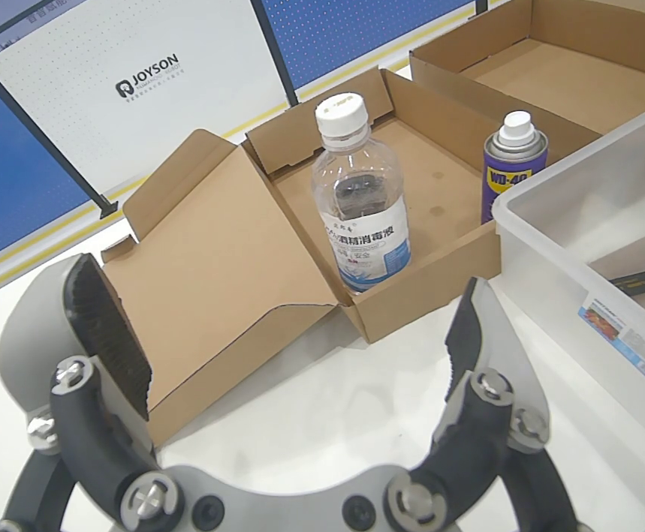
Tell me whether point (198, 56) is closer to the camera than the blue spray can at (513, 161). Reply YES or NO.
NO
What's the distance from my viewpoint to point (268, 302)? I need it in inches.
12.0 inches
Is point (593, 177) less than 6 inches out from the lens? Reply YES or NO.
NO
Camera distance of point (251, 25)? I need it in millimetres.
2054 millimetres
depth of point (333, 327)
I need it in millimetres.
336 millimetres
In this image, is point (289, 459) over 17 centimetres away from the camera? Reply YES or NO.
YES
